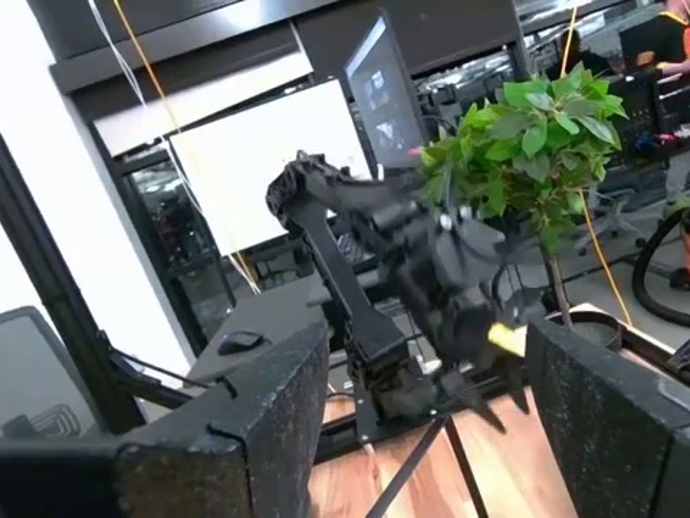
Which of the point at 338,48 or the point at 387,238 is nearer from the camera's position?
the point at 387,238

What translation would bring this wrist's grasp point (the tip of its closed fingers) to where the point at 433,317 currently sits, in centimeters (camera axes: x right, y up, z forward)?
(6.8, -3.9, 34.9)

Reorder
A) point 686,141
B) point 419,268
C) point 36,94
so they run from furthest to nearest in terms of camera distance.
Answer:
point 36,94 > point 686,141 > point 419,268

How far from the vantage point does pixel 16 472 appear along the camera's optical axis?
0.04 meters

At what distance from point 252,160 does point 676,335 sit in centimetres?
285.4

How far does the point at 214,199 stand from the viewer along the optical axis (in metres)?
3.54

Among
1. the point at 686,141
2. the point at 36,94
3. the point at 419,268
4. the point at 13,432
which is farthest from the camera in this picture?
the point at 36,94

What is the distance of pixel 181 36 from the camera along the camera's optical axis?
3.47 metres

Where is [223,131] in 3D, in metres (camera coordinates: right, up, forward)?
(-0.863, 0.919, 3.461)

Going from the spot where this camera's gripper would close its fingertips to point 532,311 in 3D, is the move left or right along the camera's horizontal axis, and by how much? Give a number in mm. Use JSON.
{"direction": "right", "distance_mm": 176}

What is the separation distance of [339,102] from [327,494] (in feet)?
10.13

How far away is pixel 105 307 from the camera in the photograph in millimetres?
3404

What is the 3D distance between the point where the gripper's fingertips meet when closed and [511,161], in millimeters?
443

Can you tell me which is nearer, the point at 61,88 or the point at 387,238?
the point at 387,238

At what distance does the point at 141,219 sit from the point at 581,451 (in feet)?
13.24

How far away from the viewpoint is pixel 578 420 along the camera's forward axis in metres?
0.08

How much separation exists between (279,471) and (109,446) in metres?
0.04

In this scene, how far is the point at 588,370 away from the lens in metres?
0.07

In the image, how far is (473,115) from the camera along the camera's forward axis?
546 millimetres

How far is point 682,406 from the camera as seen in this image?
0.06 metres

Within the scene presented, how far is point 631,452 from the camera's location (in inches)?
2.53

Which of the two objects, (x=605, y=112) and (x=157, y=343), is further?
(x=157, y=343)

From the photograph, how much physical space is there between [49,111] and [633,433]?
4091 mm

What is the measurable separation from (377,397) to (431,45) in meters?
3.27

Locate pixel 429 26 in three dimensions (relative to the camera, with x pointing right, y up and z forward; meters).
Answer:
(0.622, 1.702, 3.370)

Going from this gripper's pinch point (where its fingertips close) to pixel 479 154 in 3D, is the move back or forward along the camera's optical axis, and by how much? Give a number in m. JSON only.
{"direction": "forward", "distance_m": 0.421}

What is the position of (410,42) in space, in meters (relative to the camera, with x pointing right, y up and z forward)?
(0.489, 1.593, 3.401)
